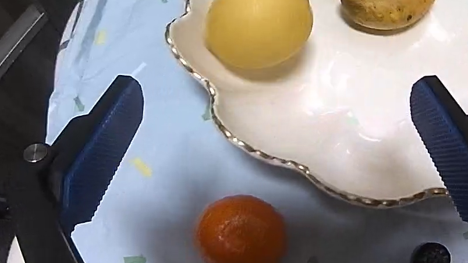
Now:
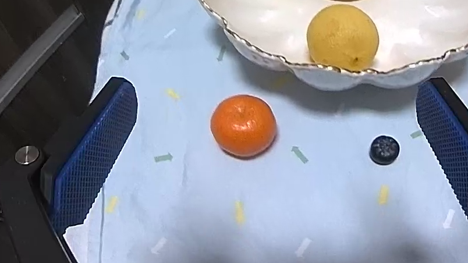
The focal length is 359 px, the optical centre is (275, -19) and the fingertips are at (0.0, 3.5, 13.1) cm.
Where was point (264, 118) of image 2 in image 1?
[268, 228]
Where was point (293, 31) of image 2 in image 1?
[310, 82]
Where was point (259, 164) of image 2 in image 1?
out of view
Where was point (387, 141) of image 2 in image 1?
[435, 251]
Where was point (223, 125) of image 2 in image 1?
[210, 240]
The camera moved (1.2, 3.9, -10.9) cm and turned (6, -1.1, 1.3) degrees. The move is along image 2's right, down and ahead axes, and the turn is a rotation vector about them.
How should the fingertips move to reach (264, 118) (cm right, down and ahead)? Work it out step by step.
In image 1: (268, 228)
Lens distortion: too large to triangulate
Depth ~ 23.3 cm
Right of the camera ~ -0.8 cm
Down from the camera ~ 9.4 cm
Offset = (right, down, depth) - fingertips = (-0.8, 9.4, 23.3) - (0.0, 3.5, 13.1) = (-0.8, 5.9, 10.2) cm
Would the fingertips close on that exact spot? no
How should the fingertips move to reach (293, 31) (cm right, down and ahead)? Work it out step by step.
In image 1: (310, 82)
Lens distortion: small
Corrected for the turn = (310, 82) rotated by (-6, 1.1, -1.3) degrees = (321, 123)
Disparity in y = 123 - 31 = 92 px
Pixels from centre = 123 - (-19) = 142 px
Depth = (focal length * move down - pixels from centre * move ahead) / disparity = (359 * 3.9 - 142 * (-10.9)) / 92 = (1400.1 - (-1547.8)) / 92 = 2947.9 / 92 = 32.0 cm
Right of the camera = (x - centre x) * depth / focal length = (293 - 275) * 32.0 / 359 = 1.6 cm
Down from the camera = (y - centre y) * depth / focal length = (31 - (-19)) * 32.0 / 359 = 4.5 cm
Offset = (right, down, depth) - fingertips = (1.6, 4.5, 32.0) - (0.0, 3.5, 13.1) = (1.6, 1.0, 18.9) cm
Would the fingertips close on that exact spot? no
